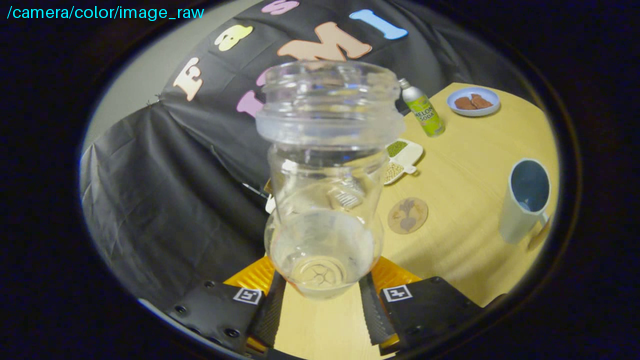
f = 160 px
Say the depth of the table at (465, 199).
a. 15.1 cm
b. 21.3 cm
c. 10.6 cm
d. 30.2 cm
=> b.
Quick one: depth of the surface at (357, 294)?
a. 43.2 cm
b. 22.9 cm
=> b.
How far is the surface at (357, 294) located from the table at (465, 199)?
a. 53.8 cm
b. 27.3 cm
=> b.
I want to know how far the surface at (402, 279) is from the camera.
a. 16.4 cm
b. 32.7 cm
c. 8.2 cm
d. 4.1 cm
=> c.
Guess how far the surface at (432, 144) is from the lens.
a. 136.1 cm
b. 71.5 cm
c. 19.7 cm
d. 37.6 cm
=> d.
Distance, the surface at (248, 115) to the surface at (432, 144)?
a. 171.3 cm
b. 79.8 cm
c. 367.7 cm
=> b.
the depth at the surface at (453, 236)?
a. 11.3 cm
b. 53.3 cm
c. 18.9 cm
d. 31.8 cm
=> c.
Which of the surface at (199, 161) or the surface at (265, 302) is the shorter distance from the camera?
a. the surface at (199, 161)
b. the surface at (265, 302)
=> b.
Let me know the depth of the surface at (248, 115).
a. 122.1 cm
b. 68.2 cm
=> b.
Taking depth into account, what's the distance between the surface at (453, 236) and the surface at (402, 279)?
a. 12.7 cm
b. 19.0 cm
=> b.
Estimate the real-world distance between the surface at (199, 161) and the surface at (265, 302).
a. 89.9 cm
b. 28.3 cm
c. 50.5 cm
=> a.
